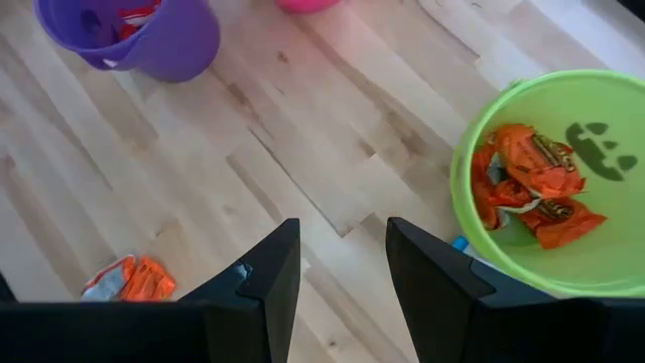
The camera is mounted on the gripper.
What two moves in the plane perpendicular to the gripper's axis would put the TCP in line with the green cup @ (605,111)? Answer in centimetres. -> 19.6 right; 2.0 up
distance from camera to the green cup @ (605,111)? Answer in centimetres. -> 23.5
